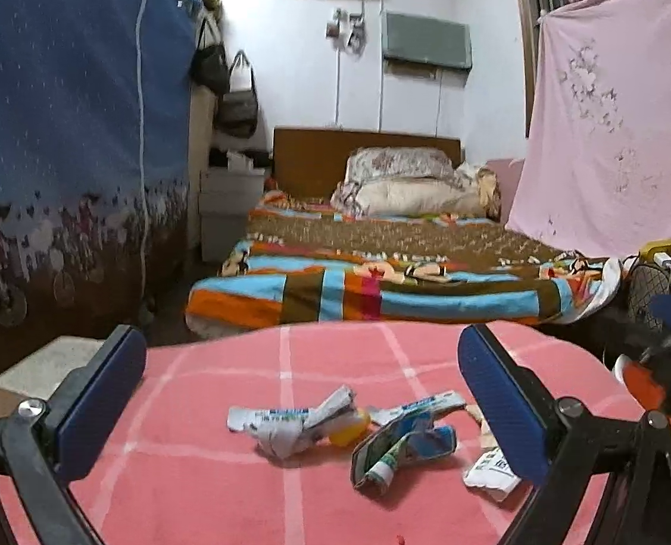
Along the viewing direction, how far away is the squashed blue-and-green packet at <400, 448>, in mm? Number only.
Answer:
188
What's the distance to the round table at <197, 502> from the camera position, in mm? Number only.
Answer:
162
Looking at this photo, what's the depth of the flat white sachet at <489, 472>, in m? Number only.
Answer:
0.175
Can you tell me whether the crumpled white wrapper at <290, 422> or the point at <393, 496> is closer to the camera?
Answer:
point at <393, 496>
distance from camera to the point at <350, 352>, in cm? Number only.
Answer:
34.8
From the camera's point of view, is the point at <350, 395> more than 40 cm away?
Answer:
nope
